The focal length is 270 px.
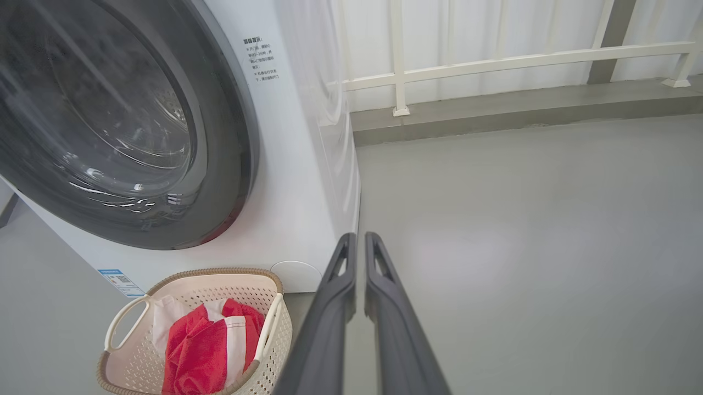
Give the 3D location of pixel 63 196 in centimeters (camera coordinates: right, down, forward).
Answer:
(-52.4, -4.1, 46.7)

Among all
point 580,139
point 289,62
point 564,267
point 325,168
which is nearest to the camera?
point 289,62

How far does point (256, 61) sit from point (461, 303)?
580mm

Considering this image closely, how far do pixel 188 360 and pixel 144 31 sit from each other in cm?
47.7

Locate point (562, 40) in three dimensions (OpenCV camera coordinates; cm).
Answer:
(90.9, -77.3, 110.8)

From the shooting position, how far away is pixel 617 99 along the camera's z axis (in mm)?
1086

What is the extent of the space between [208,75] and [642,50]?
164.9 cm

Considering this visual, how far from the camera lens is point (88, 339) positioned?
665 millimetres

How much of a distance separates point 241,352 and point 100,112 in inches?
18.69

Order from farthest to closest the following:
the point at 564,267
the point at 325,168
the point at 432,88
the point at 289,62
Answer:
the point at 432,88 → the point at 564,267 → the point at 325,168 → the point at 289,62

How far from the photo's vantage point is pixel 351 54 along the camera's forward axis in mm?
1255

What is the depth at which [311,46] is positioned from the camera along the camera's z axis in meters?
0.43

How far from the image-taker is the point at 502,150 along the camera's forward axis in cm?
106.9

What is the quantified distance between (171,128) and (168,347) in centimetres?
42.0

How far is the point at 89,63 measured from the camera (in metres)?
0.38

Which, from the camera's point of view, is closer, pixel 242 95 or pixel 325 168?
pixel 242 95

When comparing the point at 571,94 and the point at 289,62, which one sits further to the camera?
the point at 571,94

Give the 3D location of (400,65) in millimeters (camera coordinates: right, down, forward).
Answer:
(220, -698, 1204)

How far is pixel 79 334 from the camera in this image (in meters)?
0.68

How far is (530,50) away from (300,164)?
1.32 meters

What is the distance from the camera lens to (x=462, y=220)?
79.5 centimetres

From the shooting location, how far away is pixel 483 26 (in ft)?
3.73

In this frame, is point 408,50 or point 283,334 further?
point 408,50
